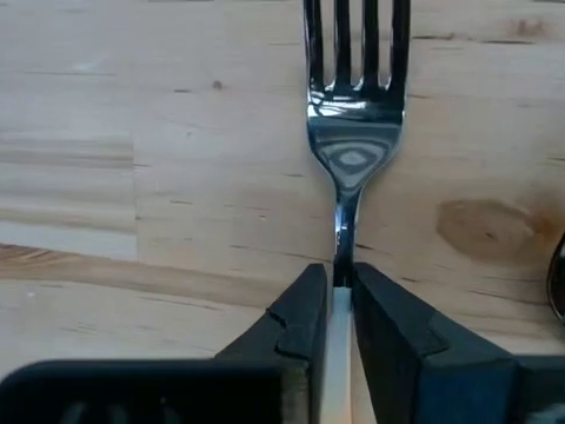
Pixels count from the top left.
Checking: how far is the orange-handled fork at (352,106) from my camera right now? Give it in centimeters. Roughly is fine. 10 centimeters
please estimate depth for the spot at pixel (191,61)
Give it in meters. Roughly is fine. 0.11 meters
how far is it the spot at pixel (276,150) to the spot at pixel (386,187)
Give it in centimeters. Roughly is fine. 3 centimeters
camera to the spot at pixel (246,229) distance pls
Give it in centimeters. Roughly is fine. 12 centimeters
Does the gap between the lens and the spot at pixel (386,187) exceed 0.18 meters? No
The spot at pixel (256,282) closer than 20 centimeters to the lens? Yes
